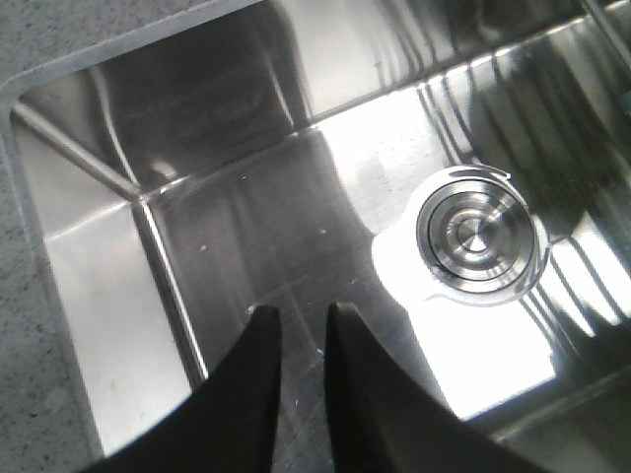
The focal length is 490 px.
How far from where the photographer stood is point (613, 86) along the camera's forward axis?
491 mm

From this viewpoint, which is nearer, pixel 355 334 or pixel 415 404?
pixel 415 404

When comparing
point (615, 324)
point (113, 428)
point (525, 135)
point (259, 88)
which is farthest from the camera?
point (525, 135)

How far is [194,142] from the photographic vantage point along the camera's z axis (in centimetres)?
40.6

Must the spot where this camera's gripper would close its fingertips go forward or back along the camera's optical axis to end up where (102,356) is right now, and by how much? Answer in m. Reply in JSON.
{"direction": "forward", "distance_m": 0.148}

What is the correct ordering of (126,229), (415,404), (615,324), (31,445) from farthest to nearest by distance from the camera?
(615,324) > (126,229) > (31,445) > (415,404)

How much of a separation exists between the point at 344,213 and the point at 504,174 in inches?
6.28

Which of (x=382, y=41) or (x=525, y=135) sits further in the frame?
(x=525, y=135)

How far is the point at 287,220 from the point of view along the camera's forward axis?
0.45m

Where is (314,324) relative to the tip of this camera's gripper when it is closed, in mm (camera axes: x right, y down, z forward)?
(9, 64, 306)

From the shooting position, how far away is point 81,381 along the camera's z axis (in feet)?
0.78

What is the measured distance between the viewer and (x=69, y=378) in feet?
0.77

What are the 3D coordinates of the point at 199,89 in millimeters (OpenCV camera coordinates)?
(-73, -91, 342)

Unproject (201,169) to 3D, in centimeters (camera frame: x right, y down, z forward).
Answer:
(-9.5, -4.4, 45.1)

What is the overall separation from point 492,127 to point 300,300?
252mm

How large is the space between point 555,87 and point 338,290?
30.0 centimetres

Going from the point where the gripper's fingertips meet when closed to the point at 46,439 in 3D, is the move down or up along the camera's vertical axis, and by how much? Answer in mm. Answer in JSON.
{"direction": "down", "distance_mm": 72}

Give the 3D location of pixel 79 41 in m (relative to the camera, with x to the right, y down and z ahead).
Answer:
(-0.128, -0.101, 0.279)

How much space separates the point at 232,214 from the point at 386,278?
6.01 inches

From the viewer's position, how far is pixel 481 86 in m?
0.49

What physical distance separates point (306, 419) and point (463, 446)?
1.222ft

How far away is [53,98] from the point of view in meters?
0.29

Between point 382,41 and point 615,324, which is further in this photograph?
point 615,324

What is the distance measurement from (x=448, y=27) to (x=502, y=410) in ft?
1.08

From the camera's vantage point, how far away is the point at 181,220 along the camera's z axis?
0.44 meters

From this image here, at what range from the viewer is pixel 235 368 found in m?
0.09

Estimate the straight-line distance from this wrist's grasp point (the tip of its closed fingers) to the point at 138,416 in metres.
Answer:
0.21
